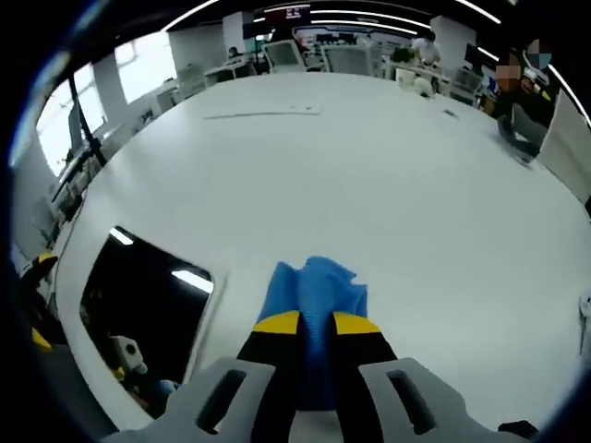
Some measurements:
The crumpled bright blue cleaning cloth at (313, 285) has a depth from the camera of 11.0 centimetres.
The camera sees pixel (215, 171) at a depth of 23.3 centimetres.
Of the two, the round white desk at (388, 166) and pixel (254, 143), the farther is pixel (254, 143).
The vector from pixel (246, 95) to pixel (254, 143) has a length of 37.8 centimetres.
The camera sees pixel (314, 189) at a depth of 19.8 centimetres.
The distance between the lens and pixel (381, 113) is 33.6 centimetres.
